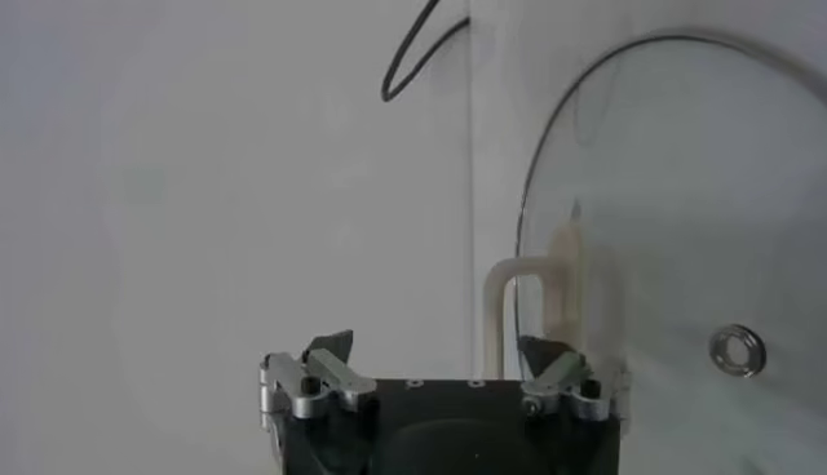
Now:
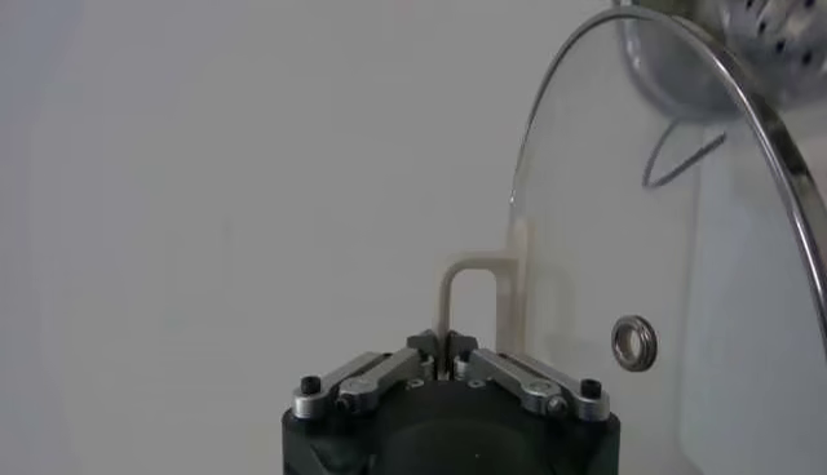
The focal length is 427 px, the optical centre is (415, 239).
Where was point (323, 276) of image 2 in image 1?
[39, 226]
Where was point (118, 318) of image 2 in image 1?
out of view
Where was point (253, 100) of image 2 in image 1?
out of view
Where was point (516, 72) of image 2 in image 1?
out of view
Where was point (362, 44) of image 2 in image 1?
out of view
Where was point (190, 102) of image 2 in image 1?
out of view
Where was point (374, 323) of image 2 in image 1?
[110, 278]
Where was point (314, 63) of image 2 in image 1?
out of view
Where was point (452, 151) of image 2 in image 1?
[177, 72]
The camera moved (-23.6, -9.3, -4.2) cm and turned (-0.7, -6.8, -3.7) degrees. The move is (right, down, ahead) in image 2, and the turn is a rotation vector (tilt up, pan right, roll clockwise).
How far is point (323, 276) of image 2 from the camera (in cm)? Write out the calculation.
Match in image 1: (39, 226)
Lens distortion: small
Without the rotation = (39, 226) rotated by (0.7, 6.8, 3.7) degrees = (122, 202)
Shift in x = 122 - 323 = -201 px
Pixels from centre = 122 - 415 = -293 px
Depth = (focal length * move right - pixels from centre * move ahead) / shift = (427 * (-23.6) - (-293) * (-4.2)) / (-201) = (-10077.2 - 1230.6) / (-201) = -11307.8 / (-201) = 56.3 cm
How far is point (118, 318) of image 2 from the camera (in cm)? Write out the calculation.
Match in image 1: out of view, so can't triangulate
Estimated depth ≈ 56.4 cm
